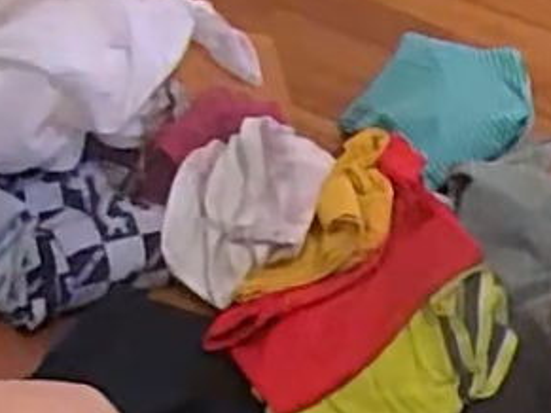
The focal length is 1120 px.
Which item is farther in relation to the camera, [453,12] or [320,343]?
[453,12]

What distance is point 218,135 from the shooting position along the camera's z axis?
1.134 meters

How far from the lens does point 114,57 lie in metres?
1.100

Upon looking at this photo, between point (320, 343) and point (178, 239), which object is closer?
point (320, 343)

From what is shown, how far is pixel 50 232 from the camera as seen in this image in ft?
3.464

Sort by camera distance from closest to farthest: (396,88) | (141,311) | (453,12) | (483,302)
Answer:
(483,302)
(141,311)
(396,88)
(453,12)

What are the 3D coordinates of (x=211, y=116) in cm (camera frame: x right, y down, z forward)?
(-6.5, -9.1, 113.5)

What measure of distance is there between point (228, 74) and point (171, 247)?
0.206 m

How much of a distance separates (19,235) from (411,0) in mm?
742

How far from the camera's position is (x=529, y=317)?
3.360ft

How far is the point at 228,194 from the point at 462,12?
0.617 meters

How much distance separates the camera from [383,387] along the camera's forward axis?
0.970 metres

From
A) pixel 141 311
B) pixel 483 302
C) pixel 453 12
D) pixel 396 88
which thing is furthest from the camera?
pixel 453 12

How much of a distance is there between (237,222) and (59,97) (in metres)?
0.204

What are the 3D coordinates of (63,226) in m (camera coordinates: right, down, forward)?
(-0.200, 0.019, 1.060)

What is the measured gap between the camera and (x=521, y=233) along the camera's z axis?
102.1cm

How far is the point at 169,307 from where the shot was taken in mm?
1088

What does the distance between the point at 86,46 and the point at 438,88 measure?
15.38 inches

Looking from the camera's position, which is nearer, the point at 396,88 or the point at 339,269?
the point at 339,269

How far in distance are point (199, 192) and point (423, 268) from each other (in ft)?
0.817

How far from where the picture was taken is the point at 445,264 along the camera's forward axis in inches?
39.10

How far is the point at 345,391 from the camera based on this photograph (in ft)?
3.197

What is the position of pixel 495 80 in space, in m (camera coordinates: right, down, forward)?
(0.244, -0.140, 1.246)
